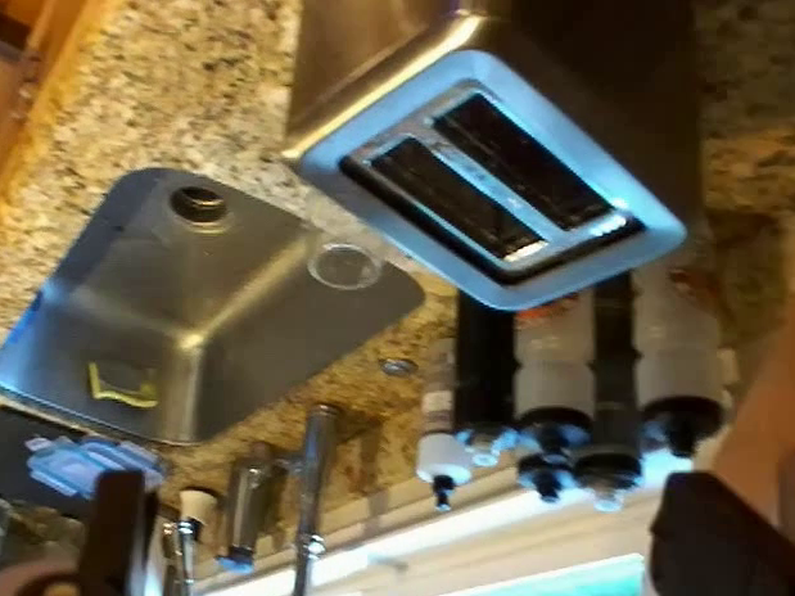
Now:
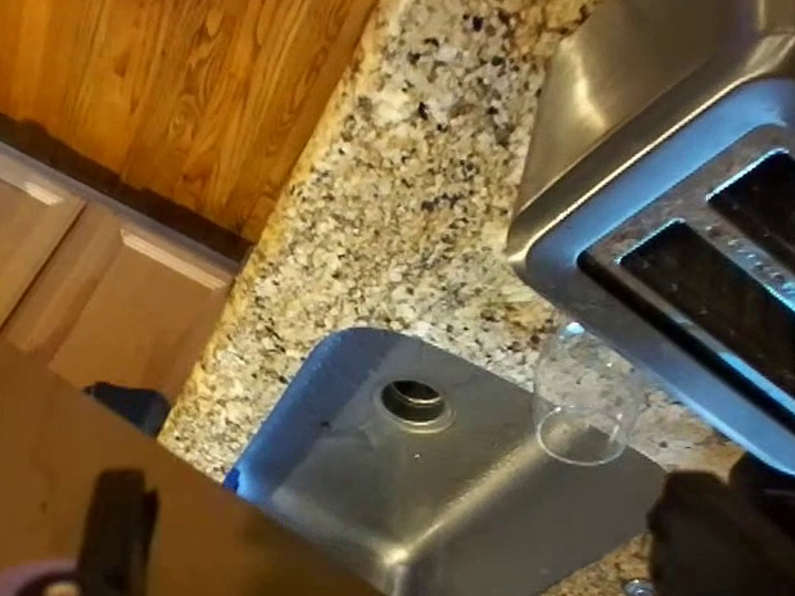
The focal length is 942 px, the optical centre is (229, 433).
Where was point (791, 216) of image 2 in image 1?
[489, 128]
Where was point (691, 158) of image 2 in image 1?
[417, 97]
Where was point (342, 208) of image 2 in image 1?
[132, 67]
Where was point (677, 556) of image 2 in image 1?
on the gripper
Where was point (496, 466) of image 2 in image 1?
[274, 259]
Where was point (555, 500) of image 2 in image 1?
[325, 291]
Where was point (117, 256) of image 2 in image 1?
out of view
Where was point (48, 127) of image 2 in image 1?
out of view
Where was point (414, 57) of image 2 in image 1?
out of view
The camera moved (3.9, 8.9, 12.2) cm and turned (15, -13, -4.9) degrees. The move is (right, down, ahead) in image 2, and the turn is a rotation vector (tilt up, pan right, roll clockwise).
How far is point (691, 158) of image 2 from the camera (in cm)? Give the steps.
Match in image 1: (417, 97)
Lens distortion: small
Without the rotation = (417, 97) rotated by (-15, 13, 4.9) degrees = (656, 369)
Disparity in y = 369 − 158 = 211 px
Pixels from centre = 369 − 433 = -64 px
Depth = (focal length × move down − pixels from centre × move ahead) ÷ disparity = (942 × 8.9 − (-64) × 12.2) ÷ 211 = (8383.8 − (-780.8)) ÷ 211 = 9164.6 ÷ 211 = 43.4 cm
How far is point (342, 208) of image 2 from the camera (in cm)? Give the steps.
Match in image 1: (132, 67)
Lens distortion: small
Without the rotation = (132, 67) rotated by (-15, 13, 4.9) degrees = (367, 332)
Disparity in y = 332 − 208 = 124 px
Pixels from centre = 332 − 433 = -101 px
Depth = (focal length × move down − pixels from centre × move ahead) ÷ disparity = (942 × 8.9 − (-101) × 12.2) ÷ 124 = (8383.8 − (-1232.2)) ÷ 124 = 9616 ÷ 124 = 77.5 cm
